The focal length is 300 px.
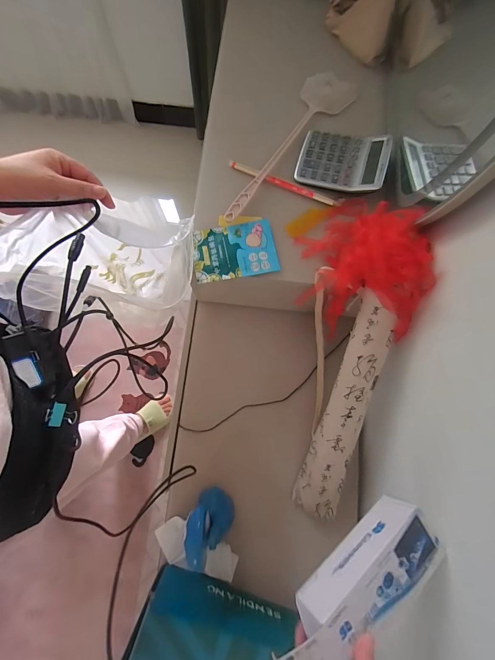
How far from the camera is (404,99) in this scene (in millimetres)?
674

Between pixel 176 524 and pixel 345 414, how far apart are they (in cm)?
42.3

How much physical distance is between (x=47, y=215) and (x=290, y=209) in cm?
42.4

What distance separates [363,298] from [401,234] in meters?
0.12

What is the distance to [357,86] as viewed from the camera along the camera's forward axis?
68.1cm

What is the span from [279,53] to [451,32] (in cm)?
41.0

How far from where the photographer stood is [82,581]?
115.0cm

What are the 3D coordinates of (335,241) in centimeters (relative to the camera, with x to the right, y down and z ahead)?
(17.0, -17.2, 58.1)

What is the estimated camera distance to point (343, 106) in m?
0.68

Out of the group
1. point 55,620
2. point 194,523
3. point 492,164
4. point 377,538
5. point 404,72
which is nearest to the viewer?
point 492,164

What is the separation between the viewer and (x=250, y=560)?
2.002 ft

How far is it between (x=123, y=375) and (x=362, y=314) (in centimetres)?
108.2

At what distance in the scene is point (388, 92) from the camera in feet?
2.26

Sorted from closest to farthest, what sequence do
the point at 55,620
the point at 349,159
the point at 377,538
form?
the point at 377,538 < the point at 349,159 < the point at 55,620

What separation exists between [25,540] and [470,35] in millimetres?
2073

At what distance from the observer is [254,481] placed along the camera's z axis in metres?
0.65

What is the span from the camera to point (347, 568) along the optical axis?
36.7 cm

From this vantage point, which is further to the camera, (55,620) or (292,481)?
(55,620)

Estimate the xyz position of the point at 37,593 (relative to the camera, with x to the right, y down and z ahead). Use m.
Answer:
(-0.782, 0.980, 1.119)

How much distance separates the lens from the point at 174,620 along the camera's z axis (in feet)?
1.60

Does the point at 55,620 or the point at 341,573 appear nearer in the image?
the point at 341,573

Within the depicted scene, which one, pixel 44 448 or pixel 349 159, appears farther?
pixel 349 159

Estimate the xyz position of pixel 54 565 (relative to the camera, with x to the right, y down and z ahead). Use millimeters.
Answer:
(-744, 910, 1161)
